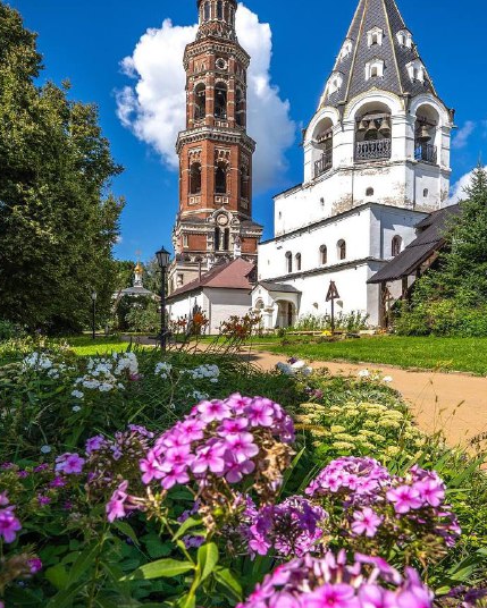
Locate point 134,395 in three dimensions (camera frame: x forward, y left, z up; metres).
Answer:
(3.79, 0.94, -0.80)

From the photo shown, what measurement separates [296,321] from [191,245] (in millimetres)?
18064

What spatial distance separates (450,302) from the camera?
60.6ft

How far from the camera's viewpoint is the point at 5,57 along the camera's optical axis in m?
17.3

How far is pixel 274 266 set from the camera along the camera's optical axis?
35.2 m

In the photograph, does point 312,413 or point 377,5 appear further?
point 377,5

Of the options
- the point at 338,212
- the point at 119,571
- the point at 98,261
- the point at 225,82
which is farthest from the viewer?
the point at 225,82

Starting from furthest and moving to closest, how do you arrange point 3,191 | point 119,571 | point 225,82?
point 225,82 → point 3,191 → point 119,571

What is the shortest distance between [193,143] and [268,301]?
22.7m

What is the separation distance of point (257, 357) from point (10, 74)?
13647 millimetres

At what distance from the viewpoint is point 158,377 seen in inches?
171

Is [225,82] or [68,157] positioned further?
[225,82]

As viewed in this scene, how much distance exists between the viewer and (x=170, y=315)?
43338mm

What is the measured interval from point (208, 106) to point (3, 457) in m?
47.4

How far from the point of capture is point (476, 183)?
20.6 metres

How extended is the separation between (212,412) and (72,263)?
16.3m

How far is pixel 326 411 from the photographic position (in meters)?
4.41

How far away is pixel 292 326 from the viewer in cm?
3155

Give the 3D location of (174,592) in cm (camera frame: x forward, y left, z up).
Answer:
(184, 29, -122)

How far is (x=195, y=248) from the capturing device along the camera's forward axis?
44.8 meters

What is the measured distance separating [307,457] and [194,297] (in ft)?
111

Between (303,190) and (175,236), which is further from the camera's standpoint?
(175,236)

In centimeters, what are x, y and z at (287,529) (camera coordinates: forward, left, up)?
(145, -16, -77)
